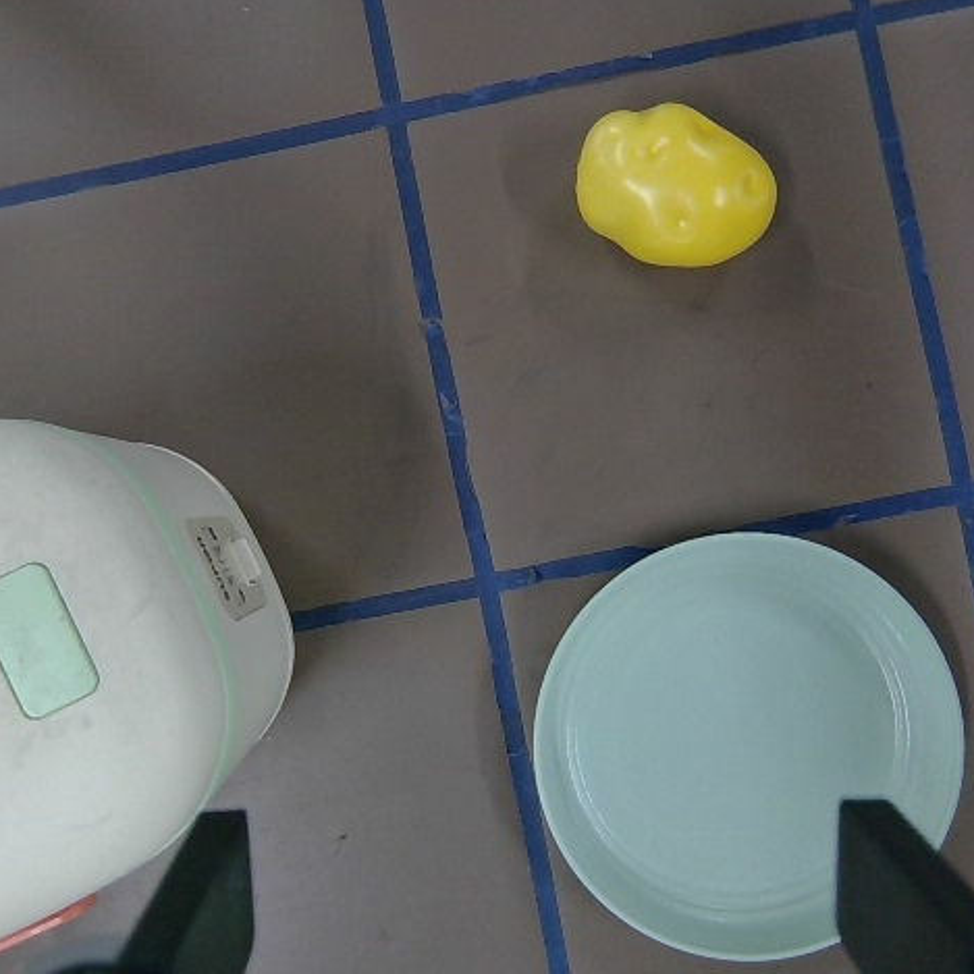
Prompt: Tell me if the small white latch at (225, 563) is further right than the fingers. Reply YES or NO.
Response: NO

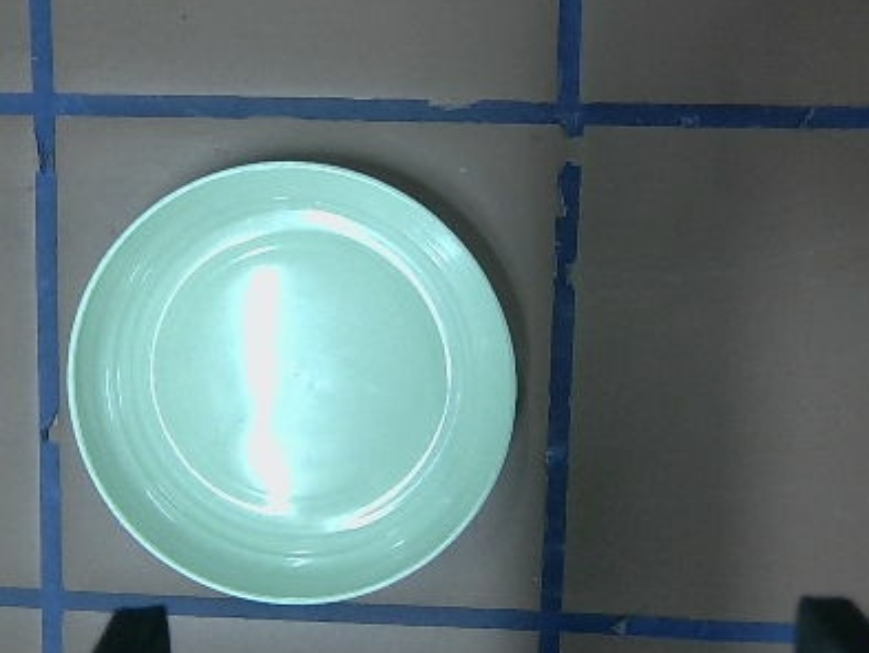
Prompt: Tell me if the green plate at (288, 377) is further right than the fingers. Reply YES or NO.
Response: NO

